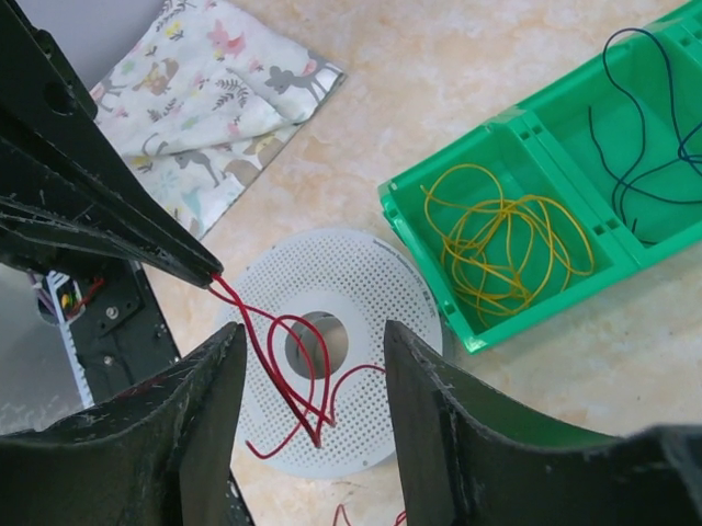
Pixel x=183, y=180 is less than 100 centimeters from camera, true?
Yes
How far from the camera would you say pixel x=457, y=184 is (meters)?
It's about 0.431 meters away.
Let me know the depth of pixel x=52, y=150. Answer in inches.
Close to 5.2 inches.
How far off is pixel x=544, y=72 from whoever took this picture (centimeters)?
About 45.5 centimeters.
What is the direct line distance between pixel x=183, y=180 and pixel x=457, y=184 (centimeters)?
approx 32.2 centimeters
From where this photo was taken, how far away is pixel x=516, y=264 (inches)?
The camera is 16.1 inches from pixel x=516, y=264.
